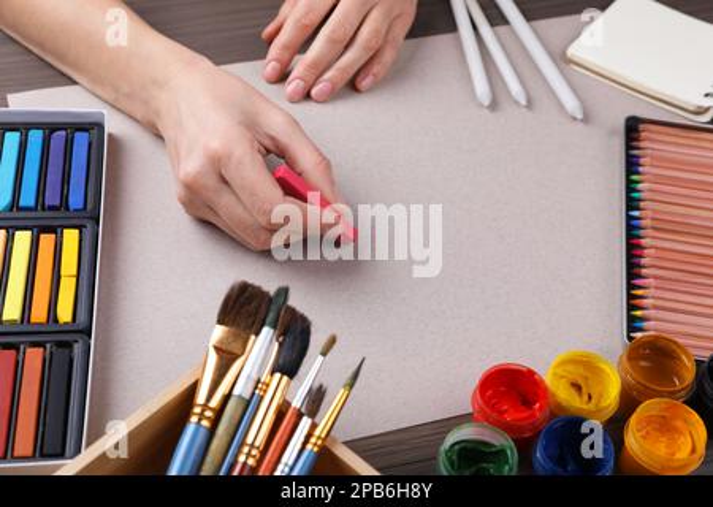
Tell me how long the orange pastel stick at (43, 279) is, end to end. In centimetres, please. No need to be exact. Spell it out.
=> Six centimetres
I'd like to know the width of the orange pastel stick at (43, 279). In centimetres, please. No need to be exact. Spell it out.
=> One centimetre
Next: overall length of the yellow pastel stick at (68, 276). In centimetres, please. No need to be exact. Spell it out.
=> Six centimetres
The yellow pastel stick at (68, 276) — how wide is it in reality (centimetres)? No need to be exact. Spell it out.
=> One centimetre
